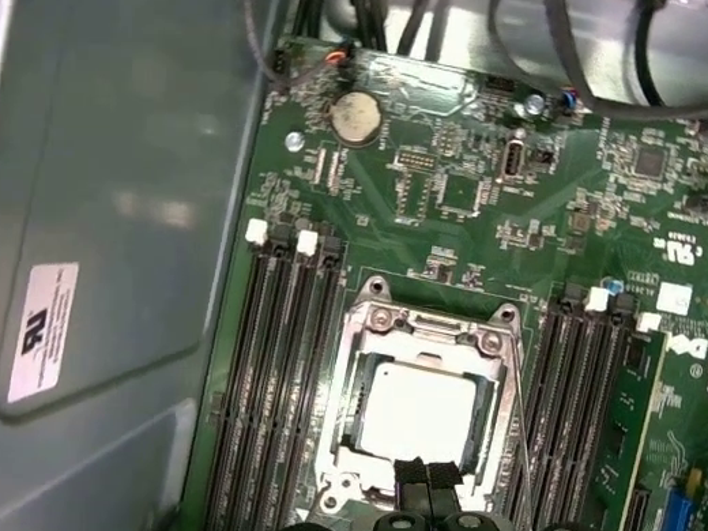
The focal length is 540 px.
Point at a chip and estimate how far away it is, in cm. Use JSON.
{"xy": [414, 410], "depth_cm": 21.9}
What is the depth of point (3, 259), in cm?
10.3
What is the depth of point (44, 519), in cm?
13.9
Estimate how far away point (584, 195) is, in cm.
22.3
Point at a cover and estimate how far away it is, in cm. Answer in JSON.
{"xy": [428, 328], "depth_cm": 22.0}
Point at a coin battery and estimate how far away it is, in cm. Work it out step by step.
Pixel: (356, 119)
Opposite edges: (340, 96), (372, 139)
Size in the image = √((372 - 340)² + (139 - 96)²) = 54 px
True size ≈ 2.2 cm
Distance from the camera = focal length · true size / size in the image = 540 · 2.2 / 54 = 22.0 cm
